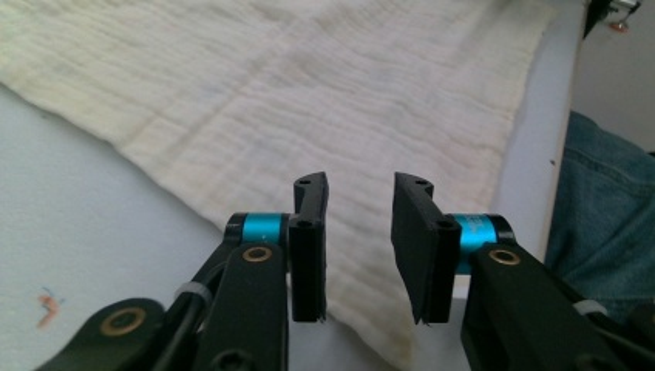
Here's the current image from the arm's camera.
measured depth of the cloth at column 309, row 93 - 18.5 cm
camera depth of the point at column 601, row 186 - 27.2 cm
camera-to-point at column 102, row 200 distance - 13.7 cm
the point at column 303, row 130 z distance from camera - 17.0 cm
